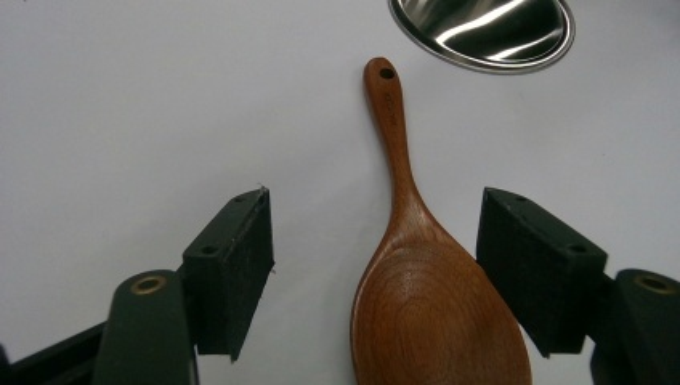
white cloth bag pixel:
No white cloth bag in view.
spoon position in the image:
column 425, row 271
